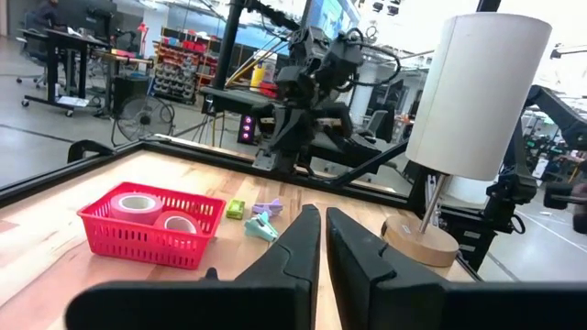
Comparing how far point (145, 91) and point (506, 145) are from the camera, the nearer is point (506, 145).
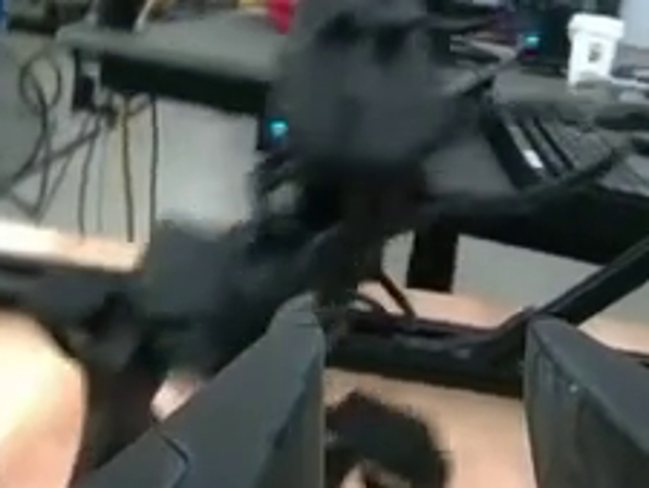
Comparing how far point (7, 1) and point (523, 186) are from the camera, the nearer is point (523, 186).
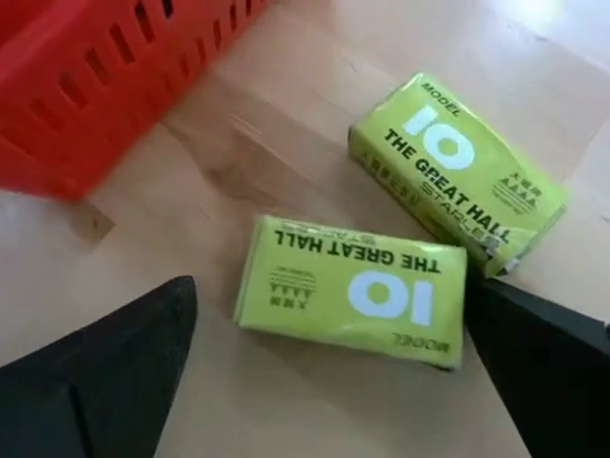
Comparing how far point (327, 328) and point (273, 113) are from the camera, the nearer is point (327, 328).
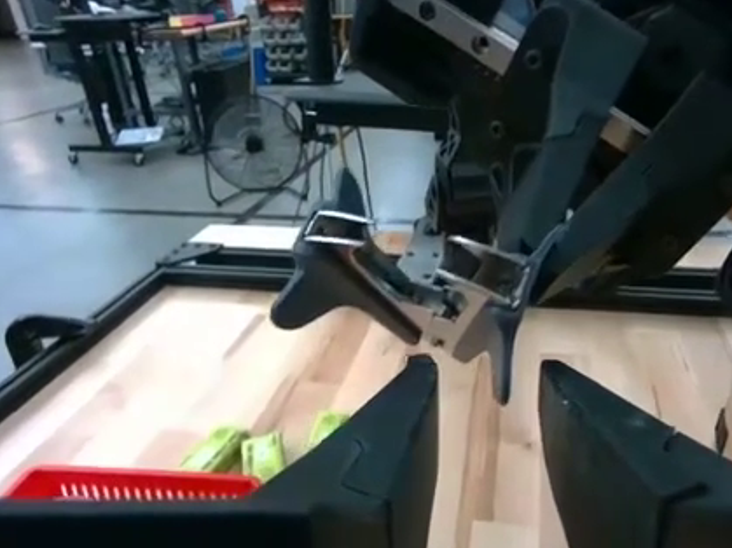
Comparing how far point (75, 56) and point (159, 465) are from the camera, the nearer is point (159, 465).
